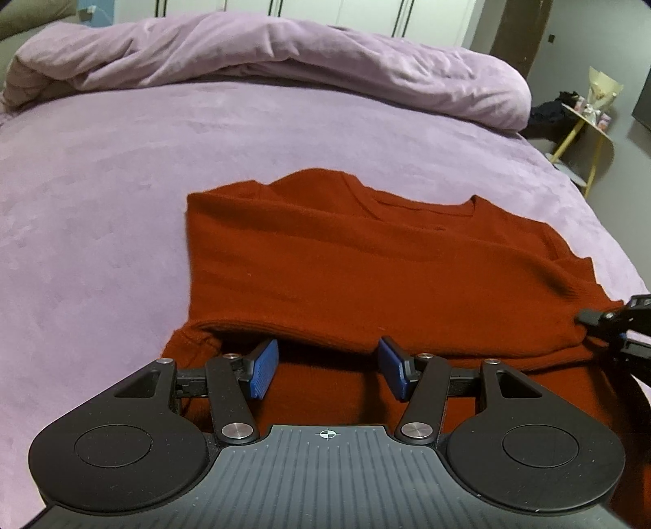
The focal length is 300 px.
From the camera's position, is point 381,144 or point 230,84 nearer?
point 381,144

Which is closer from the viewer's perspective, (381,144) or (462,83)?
(381,144)

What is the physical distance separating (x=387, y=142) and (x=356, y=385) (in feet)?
1.295

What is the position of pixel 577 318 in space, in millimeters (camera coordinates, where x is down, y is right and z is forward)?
(49, 245, 219)

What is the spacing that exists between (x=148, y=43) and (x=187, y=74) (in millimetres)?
164

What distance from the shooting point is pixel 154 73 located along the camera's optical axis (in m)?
0.540

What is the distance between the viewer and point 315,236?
241mm

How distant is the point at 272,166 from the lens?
0.334 m

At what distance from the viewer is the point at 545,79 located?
181.1 cm

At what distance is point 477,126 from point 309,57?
18.15 inches

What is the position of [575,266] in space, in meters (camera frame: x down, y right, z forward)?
(-0.002, 0.311, 0.284)

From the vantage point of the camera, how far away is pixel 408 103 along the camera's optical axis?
0.643 m

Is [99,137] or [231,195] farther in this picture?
[99,137]

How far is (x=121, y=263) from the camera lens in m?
0.204

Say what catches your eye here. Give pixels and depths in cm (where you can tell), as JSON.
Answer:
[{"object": "rumpled purple duvet", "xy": [285, 53], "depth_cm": 56.1}, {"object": "purple bedsheet", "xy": [102, 204], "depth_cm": 24.6}, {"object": "yellow-legged side table", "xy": [584, 121]}, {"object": "rust-red knitted sweater", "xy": [366, 269], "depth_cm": 22.7}]

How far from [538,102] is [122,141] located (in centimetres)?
304.9

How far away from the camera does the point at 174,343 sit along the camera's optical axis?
0.487 ft

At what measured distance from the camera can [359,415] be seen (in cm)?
14.3
